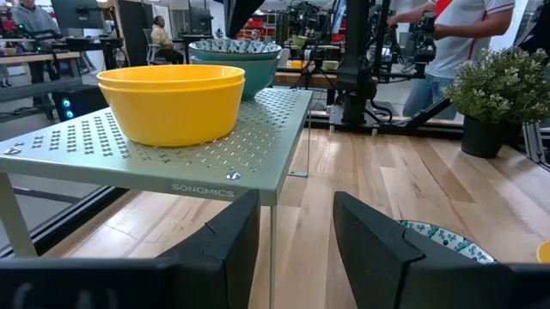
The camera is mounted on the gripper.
With 12 o'clock as straight ahead, which is closer to the direction of the yellow bowl located at [167, 118] for a viewer in front of the camera looking back at it: 9 o'clock or 3 o'clock? -> 3 o'clock
Cropping away the half of the image without the part of the patterned bowl located at [445, 237], which half would be kept, right or left? -> right
